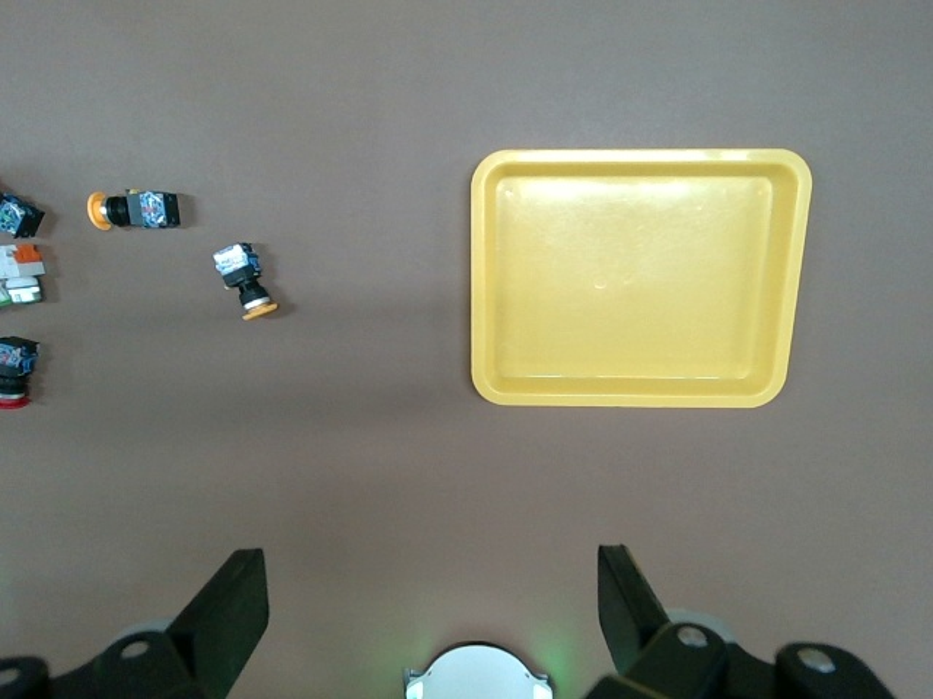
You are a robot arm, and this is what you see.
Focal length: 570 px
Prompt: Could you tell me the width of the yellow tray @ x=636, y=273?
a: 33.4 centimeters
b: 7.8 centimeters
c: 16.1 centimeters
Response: a

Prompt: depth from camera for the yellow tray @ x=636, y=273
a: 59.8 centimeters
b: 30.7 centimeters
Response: a

